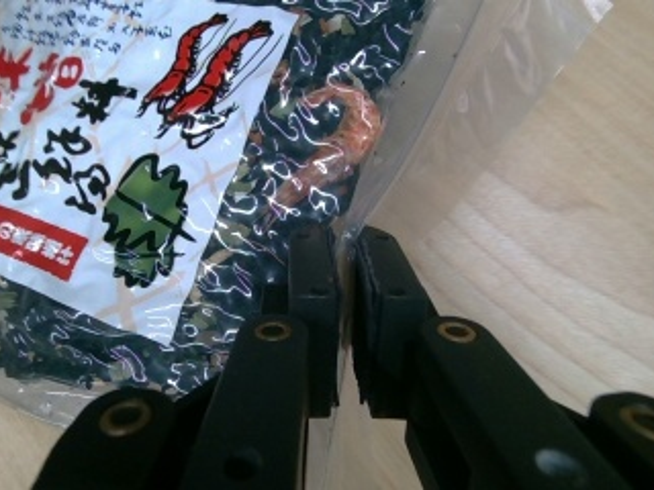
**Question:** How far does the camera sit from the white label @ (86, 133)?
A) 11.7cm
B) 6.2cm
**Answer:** A

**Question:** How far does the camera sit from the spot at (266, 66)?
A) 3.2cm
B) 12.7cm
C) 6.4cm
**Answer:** B

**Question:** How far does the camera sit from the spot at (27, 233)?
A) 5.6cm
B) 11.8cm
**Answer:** B

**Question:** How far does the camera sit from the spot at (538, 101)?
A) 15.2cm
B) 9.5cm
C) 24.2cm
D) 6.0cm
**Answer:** A

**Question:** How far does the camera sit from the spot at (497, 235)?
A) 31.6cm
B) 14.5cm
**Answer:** B

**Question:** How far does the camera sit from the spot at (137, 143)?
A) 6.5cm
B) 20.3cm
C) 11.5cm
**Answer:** C

